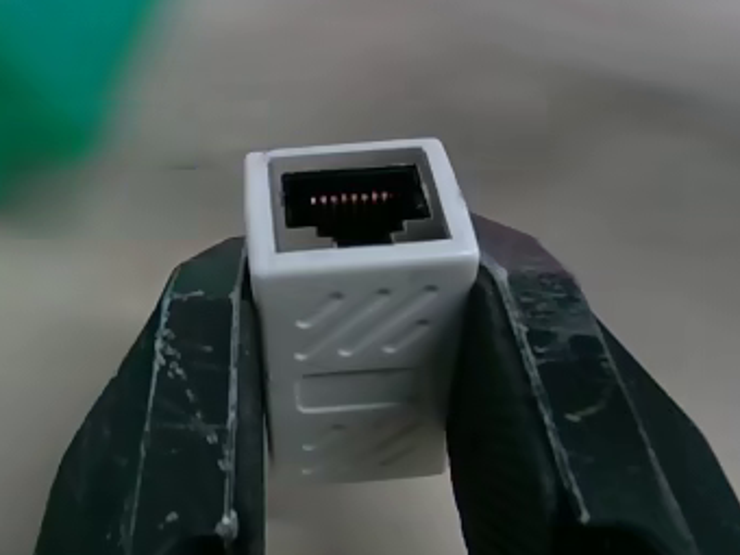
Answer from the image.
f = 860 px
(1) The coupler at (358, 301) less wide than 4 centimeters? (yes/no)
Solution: yes
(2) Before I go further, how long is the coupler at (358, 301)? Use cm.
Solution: 3.5 centimeters
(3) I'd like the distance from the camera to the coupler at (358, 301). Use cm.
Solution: 7.8 centimeters
